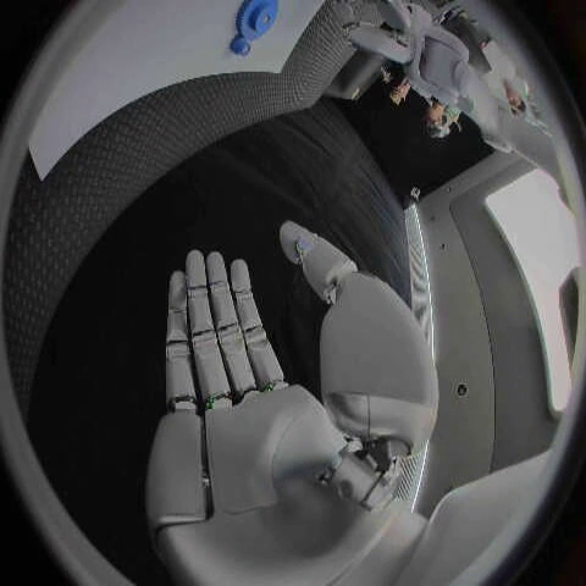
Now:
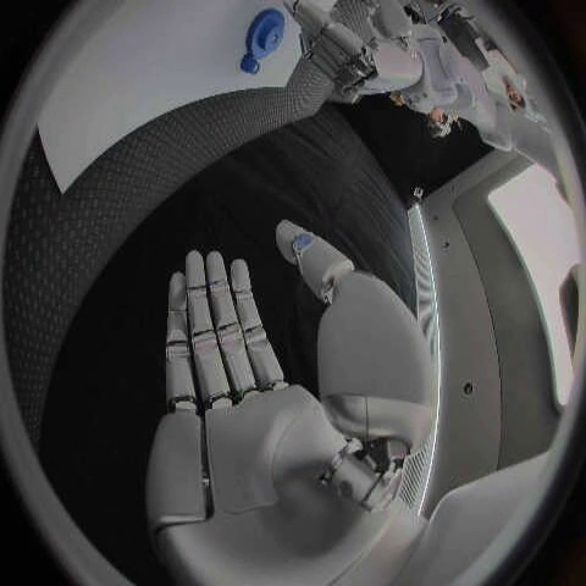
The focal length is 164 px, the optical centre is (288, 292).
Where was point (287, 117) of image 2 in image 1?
[283, 107]
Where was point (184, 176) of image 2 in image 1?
[171, 161]
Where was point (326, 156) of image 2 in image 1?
[323, 152]
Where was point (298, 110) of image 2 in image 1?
[294, 100]
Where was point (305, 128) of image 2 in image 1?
[301, 121]
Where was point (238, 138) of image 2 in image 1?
[230, 124]
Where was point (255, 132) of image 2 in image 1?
[249, 119]
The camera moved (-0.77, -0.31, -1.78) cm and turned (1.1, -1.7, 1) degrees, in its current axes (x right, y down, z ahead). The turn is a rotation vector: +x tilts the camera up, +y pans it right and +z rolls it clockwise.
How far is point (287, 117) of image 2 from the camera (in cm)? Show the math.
Same point in image 1: (283, 107)
Lens distortion: too large to triangulate
Estimated depth ≈ 37.6 cm
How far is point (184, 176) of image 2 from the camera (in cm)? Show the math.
Same point in image 1: (171, 161)
Lens distortion: too large to triangulate
Estimated depth ≈ 20.5 cm
